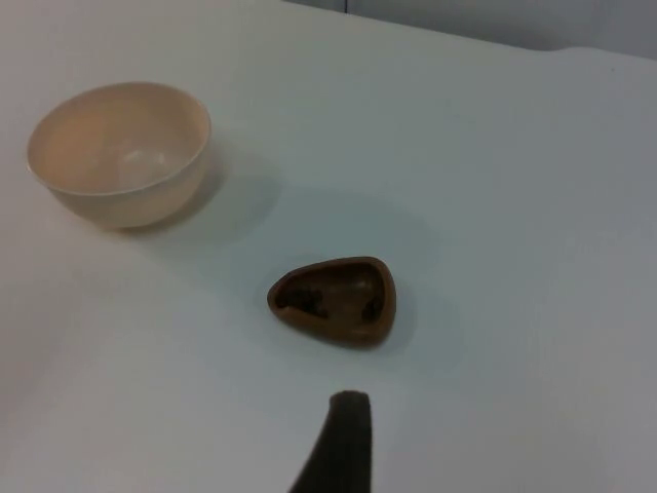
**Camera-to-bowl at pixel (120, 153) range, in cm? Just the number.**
57.6

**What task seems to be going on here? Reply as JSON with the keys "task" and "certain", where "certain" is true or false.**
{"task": "handling small dishes on a table, perhaps picking up or moving one or its contents", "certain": false}

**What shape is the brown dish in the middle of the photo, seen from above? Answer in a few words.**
Rounded teardrop or triangle

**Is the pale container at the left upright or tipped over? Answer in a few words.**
Upright, open side up

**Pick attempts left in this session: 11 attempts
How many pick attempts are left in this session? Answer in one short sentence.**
There are 11 attempts left.

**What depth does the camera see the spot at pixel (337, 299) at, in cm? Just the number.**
47.4

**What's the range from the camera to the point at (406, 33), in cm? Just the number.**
73.4

